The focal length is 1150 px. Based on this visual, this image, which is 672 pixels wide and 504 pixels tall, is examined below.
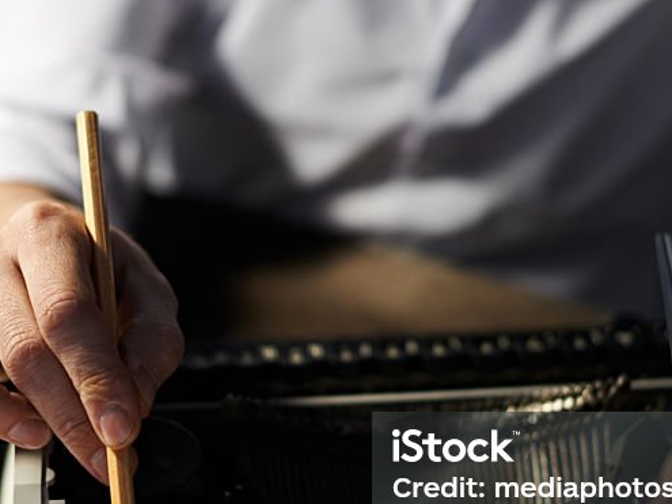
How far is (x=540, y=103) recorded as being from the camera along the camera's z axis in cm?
122

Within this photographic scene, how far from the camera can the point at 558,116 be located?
123 cm

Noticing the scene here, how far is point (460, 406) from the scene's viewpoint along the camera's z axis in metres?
0.70

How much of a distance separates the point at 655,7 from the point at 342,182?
357 millimetres

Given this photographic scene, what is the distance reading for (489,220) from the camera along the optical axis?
127cm

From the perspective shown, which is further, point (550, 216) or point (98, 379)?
point (550, 216)

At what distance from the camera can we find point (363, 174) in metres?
1.25

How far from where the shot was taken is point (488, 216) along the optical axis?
1.27 meters

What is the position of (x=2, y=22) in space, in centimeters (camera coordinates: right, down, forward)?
(-30, -21, 103)

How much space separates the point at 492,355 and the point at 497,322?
0.24 meters

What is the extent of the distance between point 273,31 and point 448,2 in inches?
6.9

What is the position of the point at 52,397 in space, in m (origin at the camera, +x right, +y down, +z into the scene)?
(-0.15, 0.08, 0.59)

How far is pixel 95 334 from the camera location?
589mm

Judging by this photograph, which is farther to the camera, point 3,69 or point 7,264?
point 3,69

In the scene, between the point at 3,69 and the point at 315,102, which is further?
the point at 315,102

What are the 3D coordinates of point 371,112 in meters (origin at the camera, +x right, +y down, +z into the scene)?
(0.04, -0.14, 1.20)

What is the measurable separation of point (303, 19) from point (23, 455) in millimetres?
659

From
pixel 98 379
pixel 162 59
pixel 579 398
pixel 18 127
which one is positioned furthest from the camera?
pixel 162 59

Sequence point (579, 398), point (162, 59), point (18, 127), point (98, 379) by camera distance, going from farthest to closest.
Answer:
point (162, 59)
point (18, 127)
point (579, 398)
point (98, 379)

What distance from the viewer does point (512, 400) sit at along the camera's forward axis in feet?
2.33

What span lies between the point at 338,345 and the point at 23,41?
444 mm

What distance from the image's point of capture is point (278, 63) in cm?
119

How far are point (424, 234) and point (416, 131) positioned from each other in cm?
13
